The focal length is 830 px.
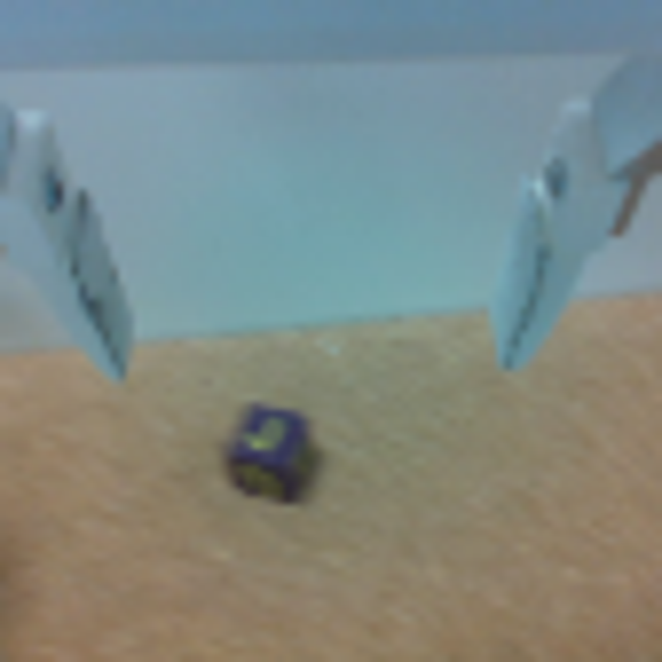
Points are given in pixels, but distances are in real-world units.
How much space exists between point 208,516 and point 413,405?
132mm

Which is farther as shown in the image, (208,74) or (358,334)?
(358,334)

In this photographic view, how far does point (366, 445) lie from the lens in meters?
0.467

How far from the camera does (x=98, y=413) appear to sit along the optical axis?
19.83 inches

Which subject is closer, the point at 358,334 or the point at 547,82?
the point at 547,82

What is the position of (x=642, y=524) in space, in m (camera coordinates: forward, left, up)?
(0.413, -0.150, -0.095)

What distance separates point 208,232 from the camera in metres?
0.493

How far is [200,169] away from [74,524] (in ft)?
0.676

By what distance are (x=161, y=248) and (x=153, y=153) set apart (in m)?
0.064

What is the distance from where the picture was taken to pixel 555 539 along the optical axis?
0.413 m

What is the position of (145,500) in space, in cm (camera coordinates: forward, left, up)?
(45.6, 10.6, -9.2)

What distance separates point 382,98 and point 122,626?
0.299 meters

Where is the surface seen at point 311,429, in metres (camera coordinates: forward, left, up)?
(0.479, 0.016, -0.056)

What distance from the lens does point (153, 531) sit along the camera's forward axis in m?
0.441

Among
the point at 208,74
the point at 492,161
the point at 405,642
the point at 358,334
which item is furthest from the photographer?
the point at 358,334

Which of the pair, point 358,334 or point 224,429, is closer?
point 224,429

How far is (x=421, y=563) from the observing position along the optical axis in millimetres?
412

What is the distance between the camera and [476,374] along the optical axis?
495 mm

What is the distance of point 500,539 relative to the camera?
41.6cm

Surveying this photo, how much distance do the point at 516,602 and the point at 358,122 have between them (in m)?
0.258

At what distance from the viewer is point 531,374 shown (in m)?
0.489

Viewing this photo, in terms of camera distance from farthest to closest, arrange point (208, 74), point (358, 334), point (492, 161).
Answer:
point (358, 334) > point (492, 161) > point (208, 74)

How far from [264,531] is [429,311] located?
183mm
